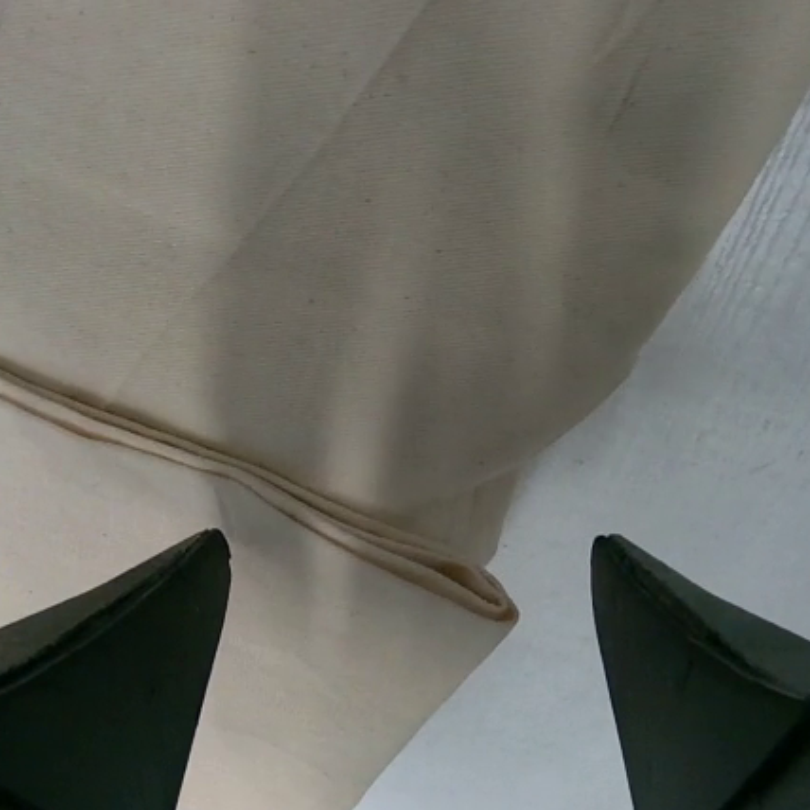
Check whether the cloth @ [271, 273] sits less than 41 mm away from the jaw tips.
Answer:
No
